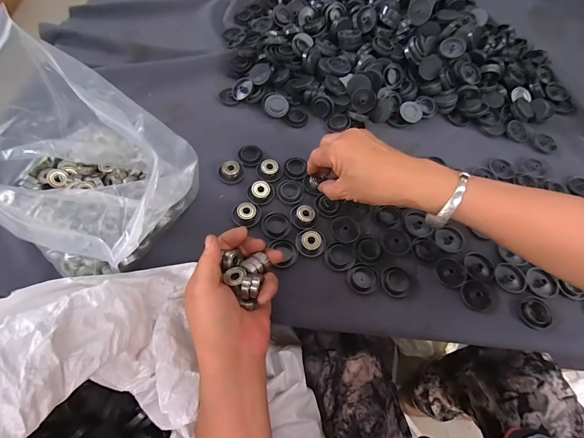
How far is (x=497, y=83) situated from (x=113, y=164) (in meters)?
0.541

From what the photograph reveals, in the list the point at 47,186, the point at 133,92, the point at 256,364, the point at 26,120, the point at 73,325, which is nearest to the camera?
the point at 73,325

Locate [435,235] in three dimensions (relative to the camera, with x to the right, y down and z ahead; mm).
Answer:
(169, 19, 380)

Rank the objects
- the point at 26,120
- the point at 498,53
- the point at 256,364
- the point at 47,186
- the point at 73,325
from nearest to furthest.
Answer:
the point at 73,325
the point at 256,364
the point at 26,120
the point at 47,186
the point at 498,53

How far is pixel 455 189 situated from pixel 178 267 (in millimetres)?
283

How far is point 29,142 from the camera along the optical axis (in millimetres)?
336

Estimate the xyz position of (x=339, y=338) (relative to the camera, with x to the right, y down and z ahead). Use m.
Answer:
(0.057, 0.143, 0.385)

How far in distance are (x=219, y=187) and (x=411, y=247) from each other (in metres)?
0.239

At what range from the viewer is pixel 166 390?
0.267m

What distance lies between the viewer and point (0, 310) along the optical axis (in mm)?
259

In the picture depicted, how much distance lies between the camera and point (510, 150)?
45.2cm

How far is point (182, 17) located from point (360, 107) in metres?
0.351

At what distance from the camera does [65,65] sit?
27.2 cm

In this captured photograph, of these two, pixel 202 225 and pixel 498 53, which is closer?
pixel 202 225

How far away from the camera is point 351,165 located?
0.311m

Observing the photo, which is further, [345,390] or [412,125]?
[412,125]

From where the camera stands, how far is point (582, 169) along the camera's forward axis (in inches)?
17.49

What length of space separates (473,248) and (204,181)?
330mm

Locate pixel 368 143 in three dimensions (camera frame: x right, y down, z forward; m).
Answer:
(0.076, -0.074, 0.317)

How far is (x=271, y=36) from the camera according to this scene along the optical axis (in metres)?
0.480

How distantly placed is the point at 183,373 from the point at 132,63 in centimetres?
43.4

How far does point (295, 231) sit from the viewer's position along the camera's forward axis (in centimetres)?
37.1

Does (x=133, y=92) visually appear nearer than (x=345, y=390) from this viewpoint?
No
